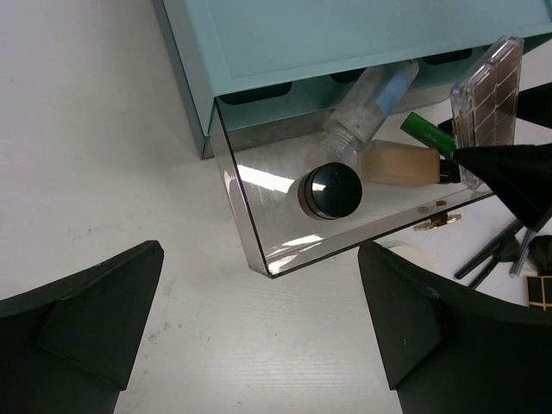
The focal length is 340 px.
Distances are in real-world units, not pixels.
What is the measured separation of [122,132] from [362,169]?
0.244 meters

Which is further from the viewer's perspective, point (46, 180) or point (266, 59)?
point (46, 180)

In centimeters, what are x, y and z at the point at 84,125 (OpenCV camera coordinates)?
(-19.5, -8.7, 33.6)

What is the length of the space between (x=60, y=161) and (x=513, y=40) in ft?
1.259

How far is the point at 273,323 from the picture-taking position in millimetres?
363

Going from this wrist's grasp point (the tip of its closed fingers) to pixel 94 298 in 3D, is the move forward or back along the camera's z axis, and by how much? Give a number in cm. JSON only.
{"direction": "back", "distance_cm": 5.8}

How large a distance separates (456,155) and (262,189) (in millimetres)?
196

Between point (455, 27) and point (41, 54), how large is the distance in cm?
38.4

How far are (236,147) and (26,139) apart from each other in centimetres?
20.2

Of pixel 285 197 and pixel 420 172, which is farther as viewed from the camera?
pixel 285 197

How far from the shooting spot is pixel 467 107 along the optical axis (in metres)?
0.224

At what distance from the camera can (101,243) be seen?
328 mm

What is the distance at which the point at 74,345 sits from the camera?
8.3 centimetres

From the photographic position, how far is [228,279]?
0.356 m

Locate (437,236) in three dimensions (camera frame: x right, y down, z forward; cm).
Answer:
(20.4, 3.2, 42.9)

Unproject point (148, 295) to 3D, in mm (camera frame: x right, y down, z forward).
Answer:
(-51, 33, 132)

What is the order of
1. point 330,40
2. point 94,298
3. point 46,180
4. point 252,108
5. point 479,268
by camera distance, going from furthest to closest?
1. point 479,268
2. point 46,180
3. point 252,108
4. point 330,40
5. point 94,298

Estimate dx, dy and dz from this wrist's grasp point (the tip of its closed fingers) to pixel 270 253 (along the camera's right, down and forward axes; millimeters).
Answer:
(-3, 29, 222)

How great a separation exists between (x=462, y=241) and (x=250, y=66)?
1.202ft

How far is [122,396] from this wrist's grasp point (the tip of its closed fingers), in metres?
0.075

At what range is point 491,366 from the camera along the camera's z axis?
62 millimetres

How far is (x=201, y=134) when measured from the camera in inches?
14.24

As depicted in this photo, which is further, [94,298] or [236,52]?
[236,52]

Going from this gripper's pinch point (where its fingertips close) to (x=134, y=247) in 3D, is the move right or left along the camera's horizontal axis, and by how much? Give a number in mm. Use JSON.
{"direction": "left", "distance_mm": 49}

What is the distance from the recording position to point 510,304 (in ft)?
0.263

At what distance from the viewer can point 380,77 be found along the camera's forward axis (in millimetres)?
283

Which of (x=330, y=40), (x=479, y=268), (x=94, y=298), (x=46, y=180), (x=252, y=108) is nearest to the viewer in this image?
(x=94, y=298)
